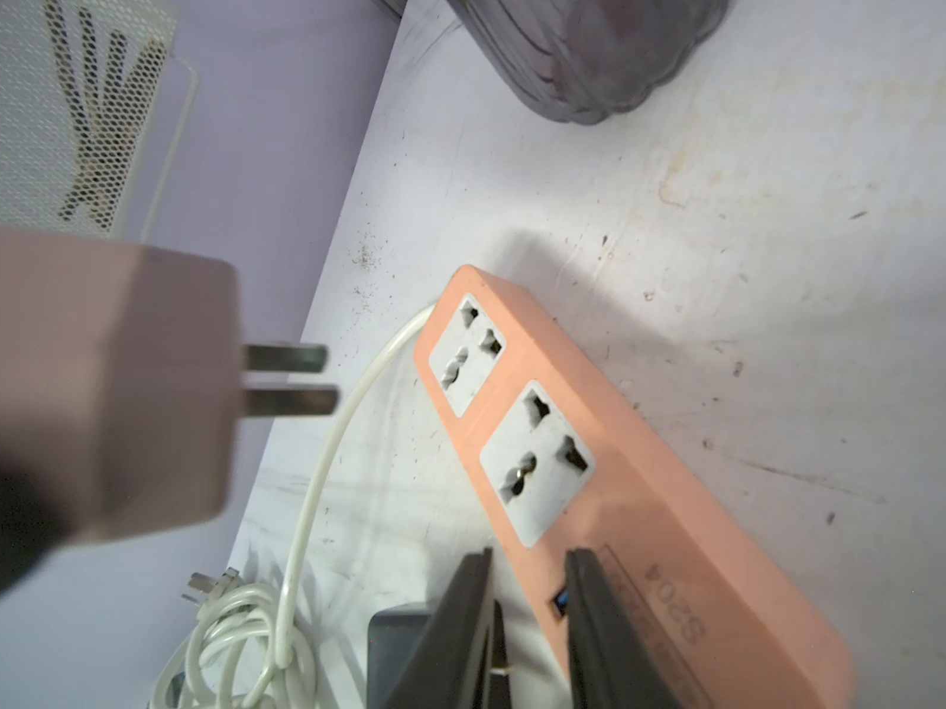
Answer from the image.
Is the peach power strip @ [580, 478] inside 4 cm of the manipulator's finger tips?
Yes
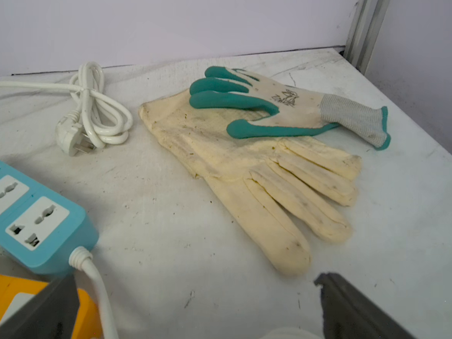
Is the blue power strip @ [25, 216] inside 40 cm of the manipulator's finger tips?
Yes
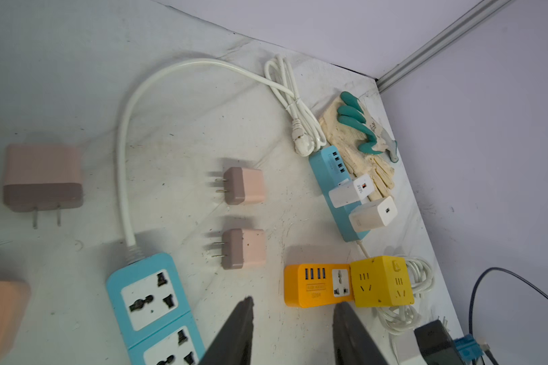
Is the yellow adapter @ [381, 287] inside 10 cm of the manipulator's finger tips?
No
